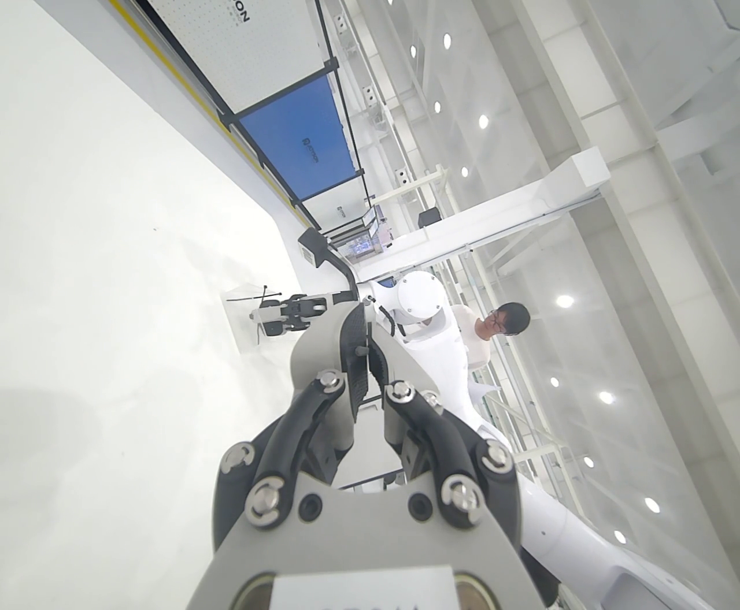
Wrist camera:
Does pixel [590, 424] lie farther from the camera than pixel [646, 200]?
(1) Yes
(2) No
1

How far back is pixel [649, 523] relative to pixel [173, 395], as seen by the camera?
(1) 0.63 m
(2) 3.03 m
(3) 6.65 m
(4) 1.38 m
2

Next: pixel [615, 71] or pixel [407, 200], which is closer to the camera?
(1) pixel [407, 200]
(2) pixel [615, 71]
2

What distance is there between pixel [590, 424] and pixel [615, 71]?
(1) 13.68 m
(2) 7.70 m
(3) 4.33 m
(4) 2.44 m
3

Pixel [452, 157] is how far from the camera?
(1) 14.87 m
(2) 2.61 m
(3) 4.66 m
(4) 8.33 m
3

Say how far pixel [646, 200] is from pixel [452, 157].
(1) 27.00 m
(2) 13.07 m
(3) 3.06 m
(4) 6.32 m
3

